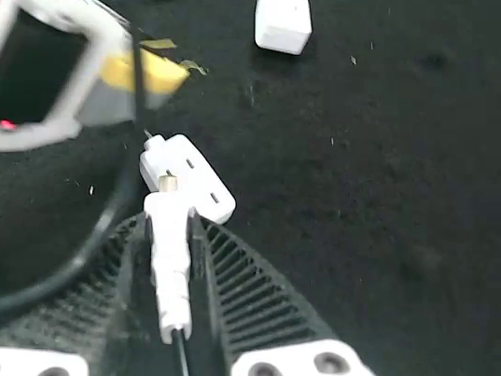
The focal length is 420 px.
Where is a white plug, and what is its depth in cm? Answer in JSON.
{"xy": [283, 14], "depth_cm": 25.1}
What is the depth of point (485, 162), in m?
0.253
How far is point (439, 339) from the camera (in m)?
0.208
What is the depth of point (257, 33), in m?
0.259
